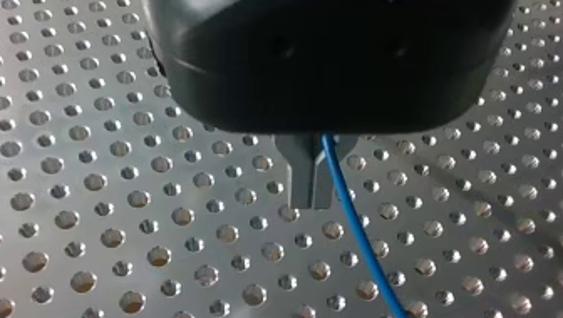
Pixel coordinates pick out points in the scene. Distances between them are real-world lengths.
**Length of the straight line joining the point at <76, 153> and the point at <0, 49>? A rough figure will do. Answer in a sentence.**
The point at <76, 153> and the point at <0, 49> are 8 centimeters apart.

**What's the camera's distance to the point at <118, 138>? A rough figure will do. Answer in a sentence.**
From the viewpoint of this photo, the point at <118, 138> is 23 centimeters away.

**Which one is more in the foreground, the point at <419, 302> or the point at <223, 148>? Answer in a sentence.**
Of the point at <419, 302> and the point at <223, 148>, the lower depth value goes to the point at <419, 302>.

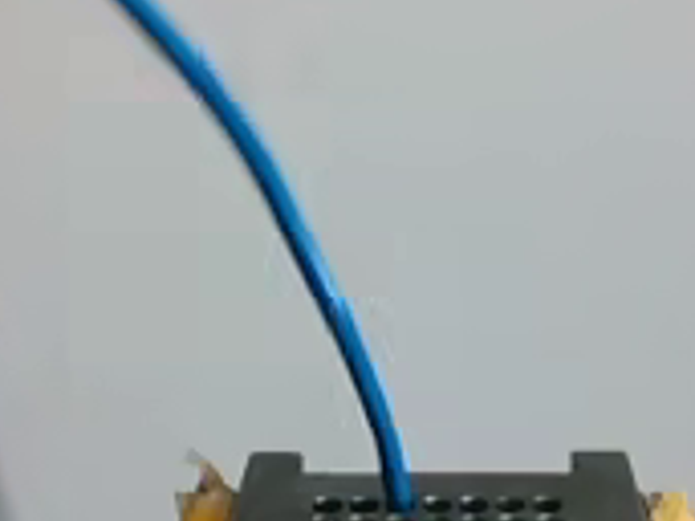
**Length of the straight line joining the point at <343, 510> and the point at <510, 63>? A rough figure will do. Answer in a sentence.**
The point at <343, 510> and the point at <510, 63> are 96 centimeters apart.

**What's the camera's distance to the point at <95, 433>? A rough figure will do. Answer in a sentence.**
From the viewpoint of this photo, the point at <95, 433> is 69 centimeters away.

**Which one is more in the foreground, the point at <510, 63> or the point at <10, 152>? Answer in a sentence.**
Of the point at <510, 63> and the point at <10, 152>, the lower depth value goes to the point at <10, 152>.

